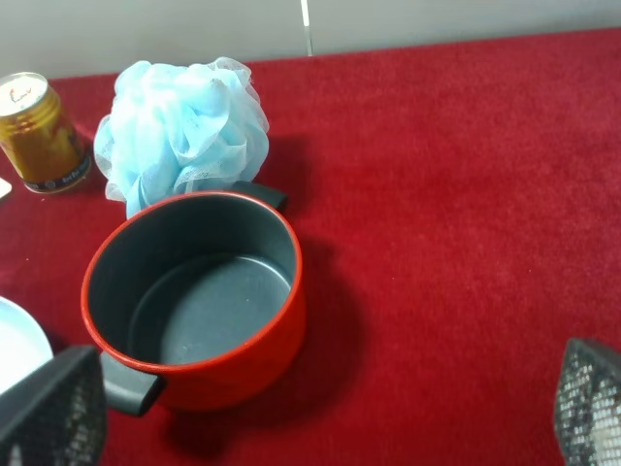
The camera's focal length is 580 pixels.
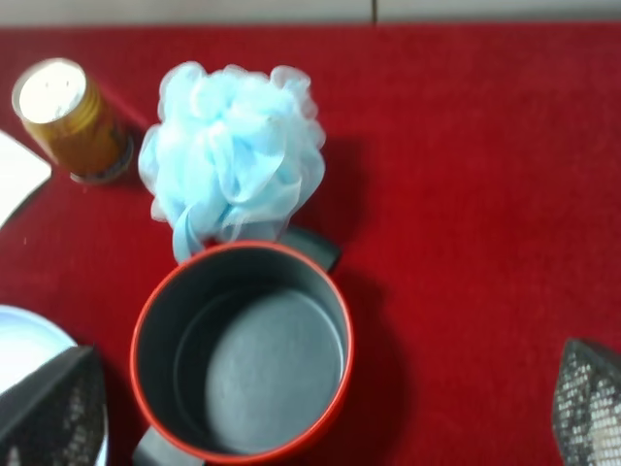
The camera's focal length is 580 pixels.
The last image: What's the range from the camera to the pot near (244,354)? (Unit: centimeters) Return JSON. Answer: {"answer_cm": 44.1}
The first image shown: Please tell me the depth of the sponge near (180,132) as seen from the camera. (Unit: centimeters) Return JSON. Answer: {"answer_cm": 44.0}
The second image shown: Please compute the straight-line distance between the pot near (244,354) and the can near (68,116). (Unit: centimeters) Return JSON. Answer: {"answer_cm": 22.5}
